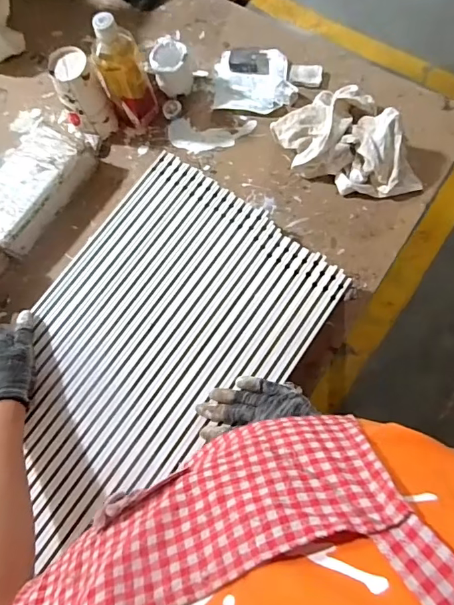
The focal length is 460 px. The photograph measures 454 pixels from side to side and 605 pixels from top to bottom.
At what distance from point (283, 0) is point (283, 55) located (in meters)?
1.561

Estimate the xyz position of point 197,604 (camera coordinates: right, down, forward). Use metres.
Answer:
(-0.015, 0.147, 0.218)

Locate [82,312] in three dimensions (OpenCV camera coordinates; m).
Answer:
(-0.210, 0.015, 0.663)

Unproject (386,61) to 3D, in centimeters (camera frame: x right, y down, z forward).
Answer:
(67.9, -102.4, 200.7)

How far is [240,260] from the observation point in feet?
2.185

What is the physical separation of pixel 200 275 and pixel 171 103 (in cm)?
34.6

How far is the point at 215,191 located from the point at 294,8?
5.907 feet

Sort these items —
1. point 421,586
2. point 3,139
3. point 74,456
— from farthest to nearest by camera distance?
point 3,139 > point 74,456 > point 421,586

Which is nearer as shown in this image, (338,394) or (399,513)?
(399,513)

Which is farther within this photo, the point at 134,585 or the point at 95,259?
the point at 95,259

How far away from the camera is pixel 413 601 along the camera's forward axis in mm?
182

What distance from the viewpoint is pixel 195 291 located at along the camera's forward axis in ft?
2.156

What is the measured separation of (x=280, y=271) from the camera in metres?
0.653

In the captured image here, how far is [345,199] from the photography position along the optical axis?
0.744 metres

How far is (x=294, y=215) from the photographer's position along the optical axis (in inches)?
28.84

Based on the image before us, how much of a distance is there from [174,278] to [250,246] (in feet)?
0.389

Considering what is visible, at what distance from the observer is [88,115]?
0.764m

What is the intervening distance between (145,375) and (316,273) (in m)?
0.274

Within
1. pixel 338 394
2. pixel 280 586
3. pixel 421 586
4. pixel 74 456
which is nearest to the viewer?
pixel 421 586

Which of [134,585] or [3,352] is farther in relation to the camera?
[3,352]

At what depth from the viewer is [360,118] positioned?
72.7cm

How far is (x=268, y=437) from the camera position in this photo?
11.51 inches

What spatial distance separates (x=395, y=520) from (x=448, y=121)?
0.730 meters
